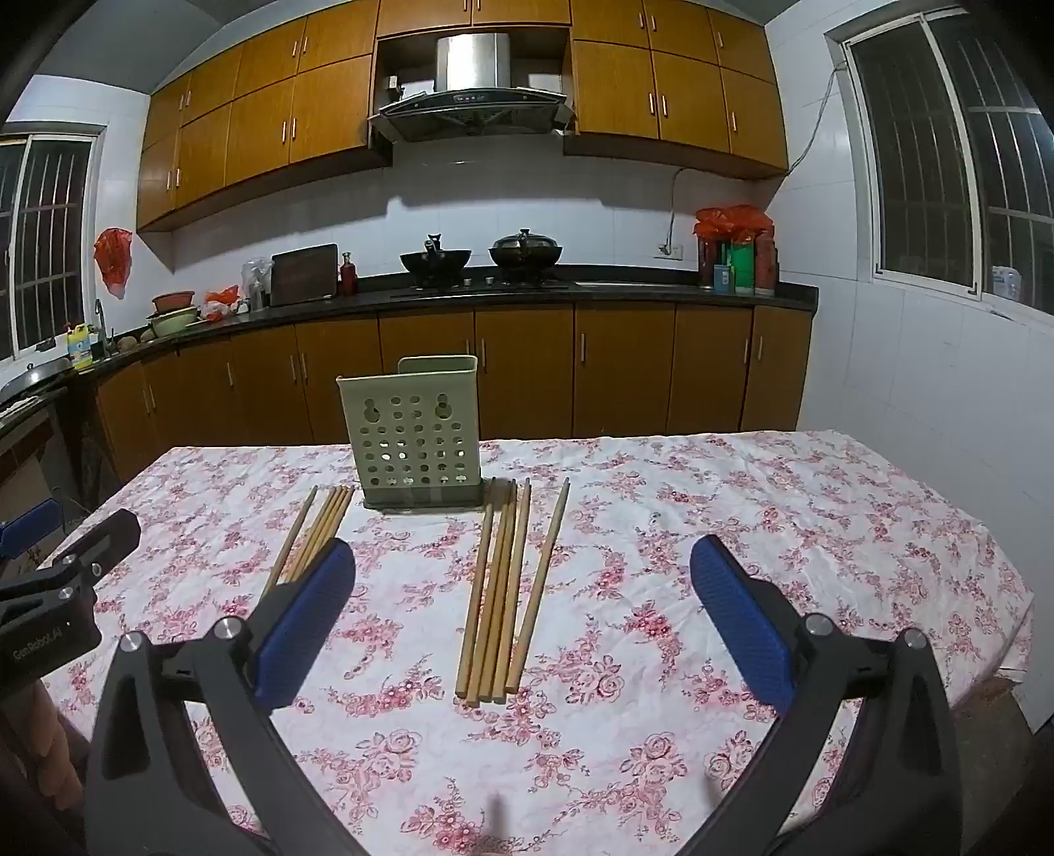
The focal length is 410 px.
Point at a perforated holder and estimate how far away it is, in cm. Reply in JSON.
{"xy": [415, 420], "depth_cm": 37.2}
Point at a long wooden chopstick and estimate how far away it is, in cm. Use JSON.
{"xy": [502, 527], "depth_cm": 36.9}
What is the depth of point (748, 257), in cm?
172.4
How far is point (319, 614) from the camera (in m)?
0.082
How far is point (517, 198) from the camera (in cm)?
182.5
